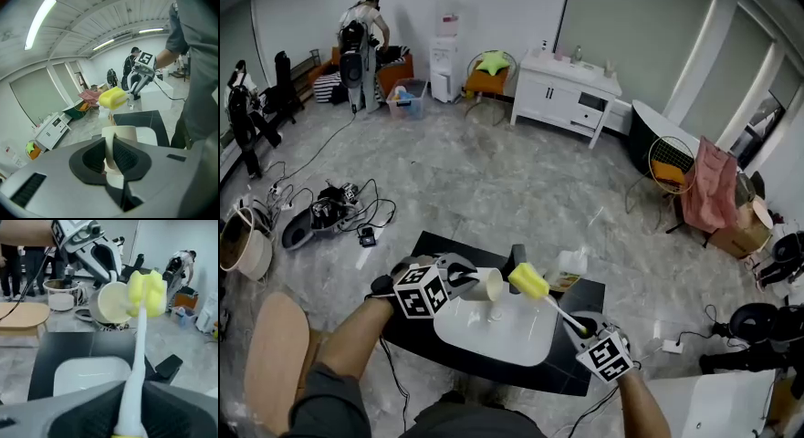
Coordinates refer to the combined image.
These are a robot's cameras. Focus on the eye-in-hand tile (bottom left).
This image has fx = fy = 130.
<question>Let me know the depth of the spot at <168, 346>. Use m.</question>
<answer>It's 1.918m away.</answer>
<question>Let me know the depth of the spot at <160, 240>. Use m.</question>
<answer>It's 3.801m away.</answer>
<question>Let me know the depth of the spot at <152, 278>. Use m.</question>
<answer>It's 0.153m away.</answer>
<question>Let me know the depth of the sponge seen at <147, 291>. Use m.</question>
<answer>It's 0.152m away.</answer>
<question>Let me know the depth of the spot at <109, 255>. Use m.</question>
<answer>It's 0.286m away.</answer>
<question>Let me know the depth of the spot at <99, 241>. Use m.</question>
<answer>It's 0.271m away.</answer>
